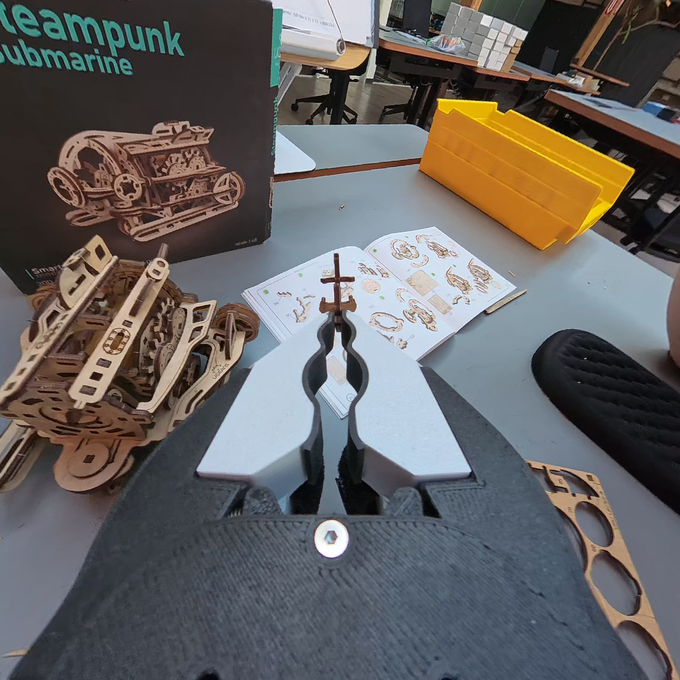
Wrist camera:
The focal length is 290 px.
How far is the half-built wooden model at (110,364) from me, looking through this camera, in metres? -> Approximately 0.114 metres.
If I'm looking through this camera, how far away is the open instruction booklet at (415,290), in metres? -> 0.307 metres from the camera.
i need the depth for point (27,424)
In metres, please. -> 0.130 metres from the camera.
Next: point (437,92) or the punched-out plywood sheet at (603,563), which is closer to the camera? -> That would be the punched-out plywood sheet at (603,563).
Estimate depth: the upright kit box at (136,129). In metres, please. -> The camera is 0.173 metres from the upright kit box at (136,129).
